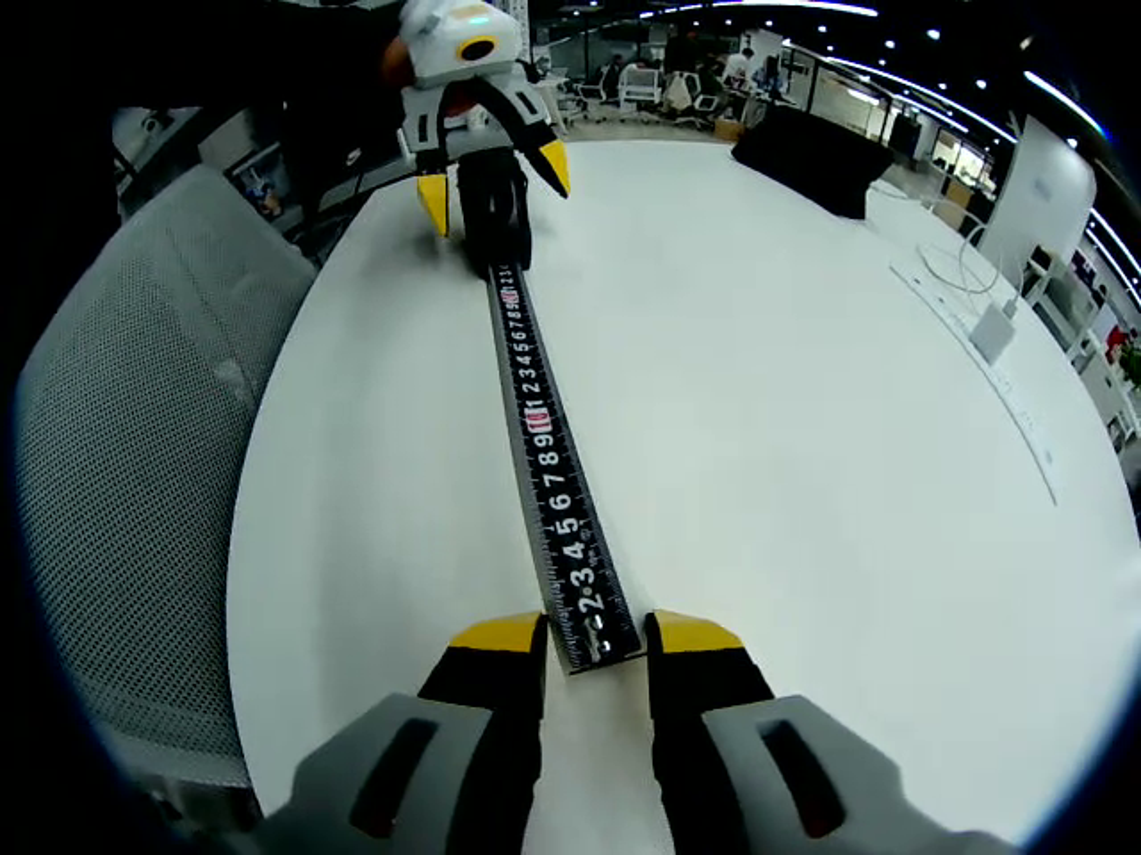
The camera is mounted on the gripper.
Can you estimate how wide the black numbered blade actually is? Answer in a sentence.
Width-wise, the black numbered blade comes in at 25 millimetres.
